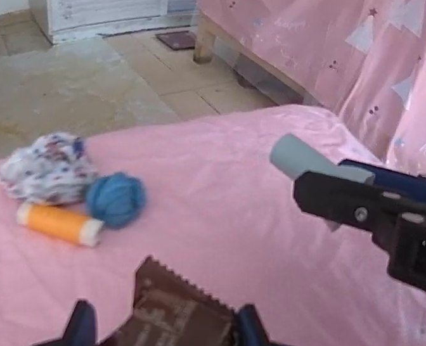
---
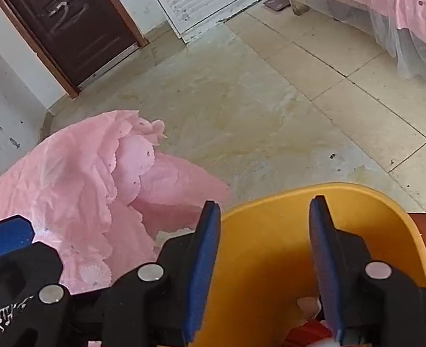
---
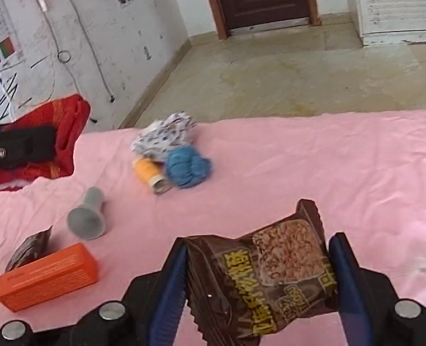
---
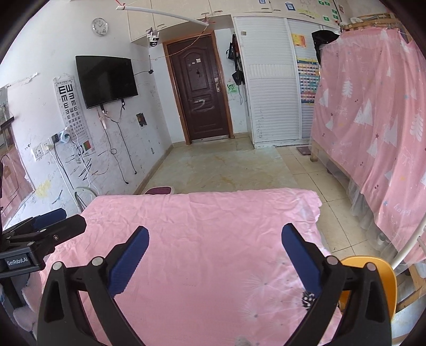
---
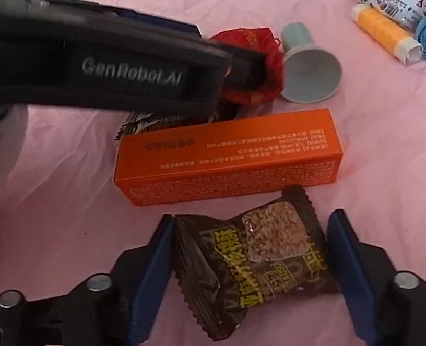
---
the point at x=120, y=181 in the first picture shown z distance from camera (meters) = 0.234
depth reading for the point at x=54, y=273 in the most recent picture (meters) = 0.131
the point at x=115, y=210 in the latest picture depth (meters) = 0.142
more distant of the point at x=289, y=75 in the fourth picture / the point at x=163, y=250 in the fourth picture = point at x=289, y=75 in the fourth picture
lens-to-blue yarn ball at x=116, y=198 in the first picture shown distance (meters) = 0.230
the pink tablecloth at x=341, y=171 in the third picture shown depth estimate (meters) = 0.243
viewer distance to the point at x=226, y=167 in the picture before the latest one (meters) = 2.005
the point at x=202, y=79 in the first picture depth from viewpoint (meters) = 1.988
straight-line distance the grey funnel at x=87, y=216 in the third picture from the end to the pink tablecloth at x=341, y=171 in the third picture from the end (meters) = 0.205
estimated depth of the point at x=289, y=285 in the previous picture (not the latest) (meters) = 0.152
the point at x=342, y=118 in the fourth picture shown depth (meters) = 1.027
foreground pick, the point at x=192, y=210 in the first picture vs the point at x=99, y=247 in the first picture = point at x=99, y=247 in the first picture
